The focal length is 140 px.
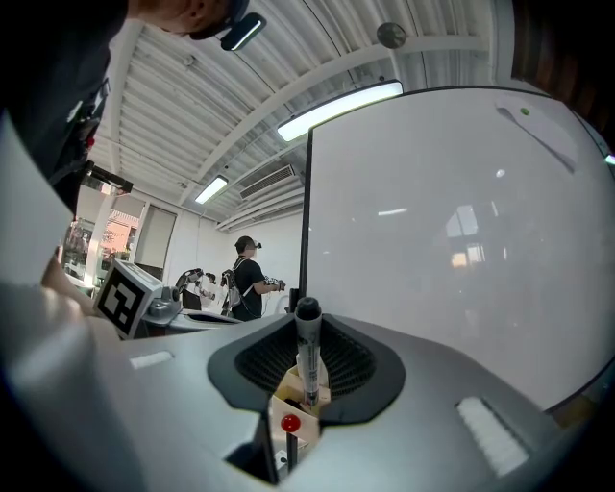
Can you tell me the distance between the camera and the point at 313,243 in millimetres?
349

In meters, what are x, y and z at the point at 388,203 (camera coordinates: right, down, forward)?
(0.165, -0.084, 0.276)

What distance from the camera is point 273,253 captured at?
3076 mm

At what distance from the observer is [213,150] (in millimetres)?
1810

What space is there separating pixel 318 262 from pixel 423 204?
25.4cm

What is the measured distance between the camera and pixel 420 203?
0.24 metres

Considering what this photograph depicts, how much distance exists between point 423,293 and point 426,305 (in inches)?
0.83

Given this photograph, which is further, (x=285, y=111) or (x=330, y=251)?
(x=285, y=111)

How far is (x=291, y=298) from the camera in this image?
33.1 cm

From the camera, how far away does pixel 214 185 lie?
220.6 centimetres

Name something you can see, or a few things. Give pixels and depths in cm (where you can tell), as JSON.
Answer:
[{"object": "box", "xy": [289, 397]}, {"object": "knob", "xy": [289, 424]}, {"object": "marker", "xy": [307, 358], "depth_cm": 9.7}]

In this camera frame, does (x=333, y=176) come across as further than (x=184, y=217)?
No

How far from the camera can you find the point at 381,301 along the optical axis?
9.62 inches

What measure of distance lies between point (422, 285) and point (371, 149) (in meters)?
0.34

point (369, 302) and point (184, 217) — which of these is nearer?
point (369, 302)

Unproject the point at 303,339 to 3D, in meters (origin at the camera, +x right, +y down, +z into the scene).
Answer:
(-0.005, 0.070, 0.094)

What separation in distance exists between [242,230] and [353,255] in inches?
165.33

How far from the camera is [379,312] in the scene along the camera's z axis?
0.788ft
